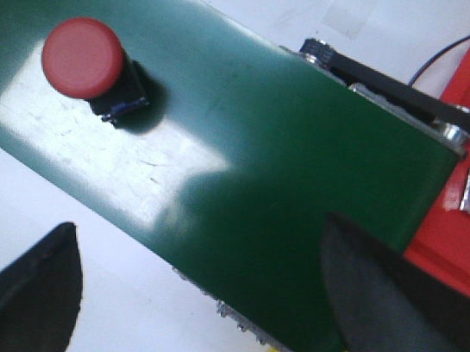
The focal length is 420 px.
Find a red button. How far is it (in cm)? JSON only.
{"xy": [82, 58], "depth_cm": 17.6}
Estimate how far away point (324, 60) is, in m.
0.289
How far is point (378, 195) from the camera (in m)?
0.252
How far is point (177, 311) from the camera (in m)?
0.321
